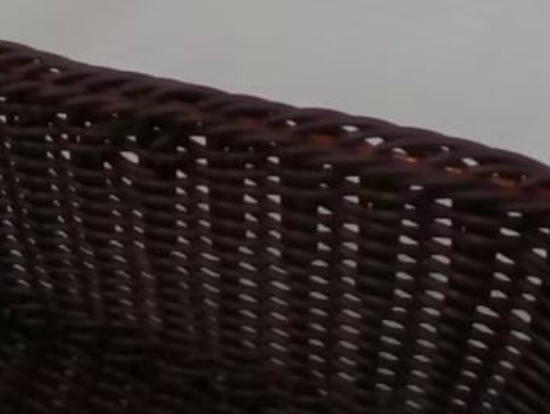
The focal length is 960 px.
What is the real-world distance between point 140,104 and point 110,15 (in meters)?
0.21

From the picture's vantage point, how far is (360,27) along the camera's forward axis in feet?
1.44

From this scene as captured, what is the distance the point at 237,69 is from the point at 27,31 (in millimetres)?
106

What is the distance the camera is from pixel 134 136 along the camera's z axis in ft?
0.86

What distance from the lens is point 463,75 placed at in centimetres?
41.6

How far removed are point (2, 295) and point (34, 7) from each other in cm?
18.4

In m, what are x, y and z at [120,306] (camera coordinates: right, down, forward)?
(-0.050, 0.032, 0.316)

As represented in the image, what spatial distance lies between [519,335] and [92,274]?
13.4 cm

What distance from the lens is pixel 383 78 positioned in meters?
0.42

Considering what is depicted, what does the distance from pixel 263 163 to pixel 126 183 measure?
44 millimetres

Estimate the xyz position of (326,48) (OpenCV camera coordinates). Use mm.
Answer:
(23, -72, 432)

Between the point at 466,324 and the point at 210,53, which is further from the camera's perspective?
the point at 210,53

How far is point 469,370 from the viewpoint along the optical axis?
275 millimetres

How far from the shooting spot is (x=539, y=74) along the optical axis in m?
0.41

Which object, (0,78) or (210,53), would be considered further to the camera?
(210,53)

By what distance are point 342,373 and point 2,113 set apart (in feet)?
0.42

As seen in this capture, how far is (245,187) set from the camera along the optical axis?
261 mm

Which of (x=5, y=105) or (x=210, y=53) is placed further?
(x=210, y=53)

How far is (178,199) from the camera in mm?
272

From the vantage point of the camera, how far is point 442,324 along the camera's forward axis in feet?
0.87

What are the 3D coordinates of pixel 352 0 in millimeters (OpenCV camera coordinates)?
(36, -98, 451)
